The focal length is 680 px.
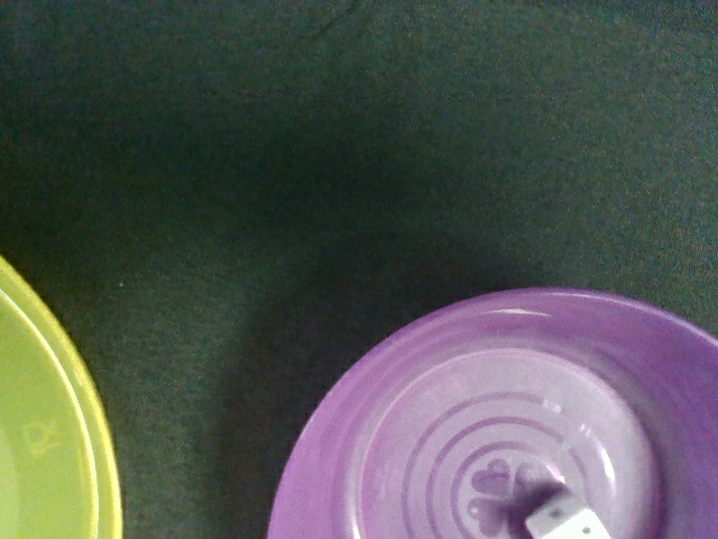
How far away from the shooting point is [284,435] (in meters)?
0.192

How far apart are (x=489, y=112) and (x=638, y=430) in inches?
3.78

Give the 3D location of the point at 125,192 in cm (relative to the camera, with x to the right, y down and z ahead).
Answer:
(-6.6, -2.2, 19.2)

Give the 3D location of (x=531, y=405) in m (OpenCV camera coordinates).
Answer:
(0.047, 0.037, 0.189)

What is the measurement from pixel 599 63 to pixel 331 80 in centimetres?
7.4

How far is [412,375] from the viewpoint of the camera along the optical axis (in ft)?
0.616

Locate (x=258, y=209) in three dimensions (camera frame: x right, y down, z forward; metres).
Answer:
(-0.029, -0.017, 0.192)

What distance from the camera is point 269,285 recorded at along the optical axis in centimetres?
19.2

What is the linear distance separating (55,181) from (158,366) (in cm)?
5.9

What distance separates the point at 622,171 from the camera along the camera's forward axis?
0.190 m

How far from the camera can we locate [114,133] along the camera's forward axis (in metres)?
0.192

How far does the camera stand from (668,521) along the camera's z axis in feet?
0.612

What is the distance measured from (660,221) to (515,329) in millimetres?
52

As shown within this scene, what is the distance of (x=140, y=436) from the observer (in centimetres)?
19.3

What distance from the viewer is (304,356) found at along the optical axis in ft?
0.630

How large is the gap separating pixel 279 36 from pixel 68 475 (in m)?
0.133

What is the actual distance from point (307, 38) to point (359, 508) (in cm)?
13.1

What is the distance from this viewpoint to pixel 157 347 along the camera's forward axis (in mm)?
193
